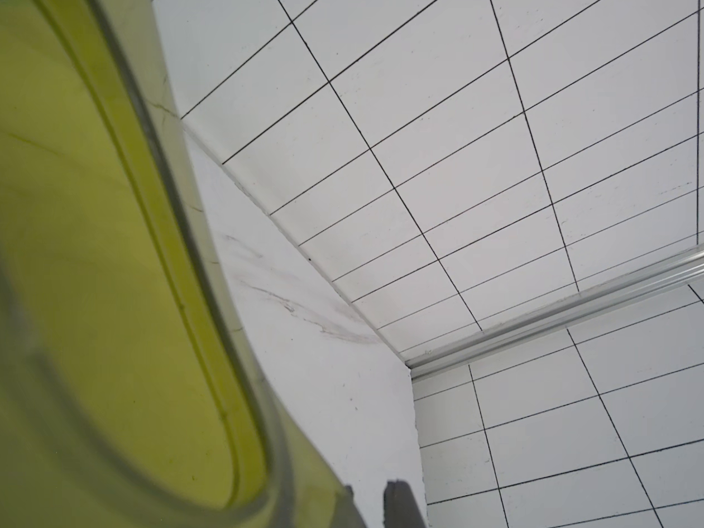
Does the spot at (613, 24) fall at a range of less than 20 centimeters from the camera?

nope

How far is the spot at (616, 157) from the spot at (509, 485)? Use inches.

approximately 16.5 inches

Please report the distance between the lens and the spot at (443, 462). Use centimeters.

approximately 56.9 centimeters

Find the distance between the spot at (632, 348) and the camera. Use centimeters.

approximately 51.5 centimeters

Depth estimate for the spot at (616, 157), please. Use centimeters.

approximately 42.8 centimeters

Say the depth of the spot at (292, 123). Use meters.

approximately 0.420 meters

